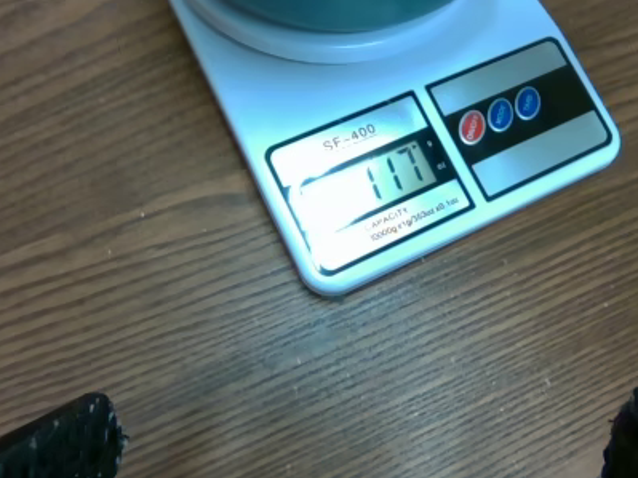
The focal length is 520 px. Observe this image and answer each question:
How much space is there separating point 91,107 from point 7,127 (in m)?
0.035

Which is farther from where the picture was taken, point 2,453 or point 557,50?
point 557,50

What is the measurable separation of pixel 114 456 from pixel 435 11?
0.188 meters

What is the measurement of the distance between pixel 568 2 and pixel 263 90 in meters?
0.170

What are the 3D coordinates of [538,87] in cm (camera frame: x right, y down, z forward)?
(9.6, -6.6, 21.7)

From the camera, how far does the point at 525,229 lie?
0.711ft

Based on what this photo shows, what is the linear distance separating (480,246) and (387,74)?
0.270ft

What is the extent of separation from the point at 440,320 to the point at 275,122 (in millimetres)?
103

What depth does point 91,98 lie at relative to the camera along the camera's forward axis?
239 mm

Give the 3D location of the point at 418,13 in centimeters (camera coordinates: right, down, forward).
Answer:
(3.7, -8.4, 19.0)

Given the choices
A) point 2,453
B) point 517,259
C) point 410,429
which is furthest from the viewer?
point 517,259

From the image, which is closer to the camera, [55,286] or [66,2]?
[55,286]

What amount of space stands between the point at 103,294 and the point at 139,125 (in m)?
0.075

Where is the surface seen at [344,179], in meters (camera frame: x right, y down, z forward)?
(0.011, -0.023, 0.205)

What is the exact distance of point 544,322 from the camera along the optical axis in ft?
0.669

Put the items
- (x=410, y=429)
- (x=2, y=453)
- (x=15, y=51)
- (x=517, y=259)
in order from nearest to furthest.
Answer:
(x=2, y=453) → (x=410, y=429) → (x=517, y=259) → (x=15, y=51)

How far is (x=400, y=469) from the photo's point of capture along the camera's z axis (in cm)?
18.7

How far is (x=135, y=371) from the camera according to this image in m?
0.201

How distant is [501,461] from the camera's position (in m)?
0.187

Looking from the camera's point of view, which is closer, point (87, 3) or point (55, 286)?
point (55, 286)

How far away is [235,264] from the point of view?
21.3 centimetres

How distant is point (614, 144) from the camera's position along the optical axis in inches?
8.39

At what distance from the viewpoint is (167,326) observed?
8.10 inches
